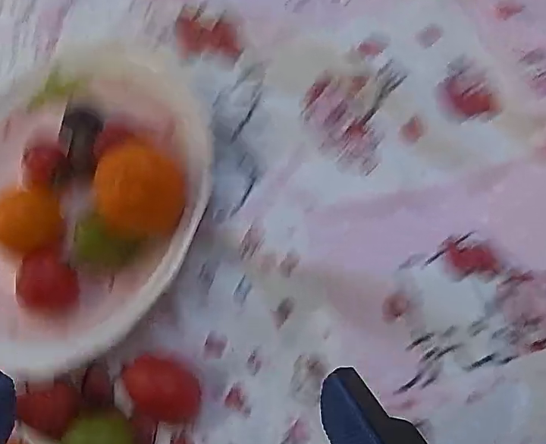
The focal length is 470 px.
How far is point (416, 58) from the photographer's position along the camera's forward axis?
0.683ft

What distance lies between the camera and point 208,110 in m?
0.240

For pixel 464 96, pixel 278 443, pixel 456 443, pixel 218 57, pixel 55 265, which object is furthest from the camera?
pixel 218 57

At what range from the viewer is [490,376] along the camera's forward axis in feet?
0.490

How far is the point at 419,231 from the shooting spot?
18.3 cm

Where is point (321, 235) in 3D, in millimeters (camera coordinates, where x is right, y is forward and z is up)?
(20, 194, -5)

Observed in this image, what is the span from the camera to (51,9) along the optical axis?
0.313 meters

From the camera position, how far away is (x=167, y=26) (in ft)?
0.847

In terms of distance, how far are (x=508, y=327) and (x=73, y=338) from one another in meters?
0.191

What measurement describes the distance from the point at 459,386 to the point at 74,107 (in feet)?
0.809

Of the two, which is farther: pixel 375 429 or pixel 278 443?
pixel 278 443

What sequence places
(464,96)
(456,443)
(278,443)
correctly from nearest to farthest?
(456,443) → (278,443) → (464,96)

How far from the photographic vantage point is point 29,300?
0.704 ft

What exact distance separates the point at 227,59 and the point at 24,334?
18.6 cm

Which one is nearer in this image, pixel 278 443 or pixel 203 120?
pixel 278 443

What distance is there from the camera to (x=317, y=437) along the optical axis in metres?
0.166

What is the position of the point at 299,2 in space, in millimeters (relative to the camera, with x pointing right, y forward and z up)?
(19, 237, 119)

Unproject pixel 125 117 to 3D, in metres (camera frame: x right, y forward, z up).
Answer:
(-0.083, 0.256, 0.061)

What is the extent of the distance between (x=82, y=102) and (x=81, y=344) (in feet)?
0.474

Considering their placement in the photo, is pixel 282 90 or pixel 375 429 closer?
pixel 375 429

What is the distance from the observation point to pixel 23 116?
276 millimetres

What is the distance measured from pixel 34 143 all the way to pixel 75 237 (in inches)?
2.98
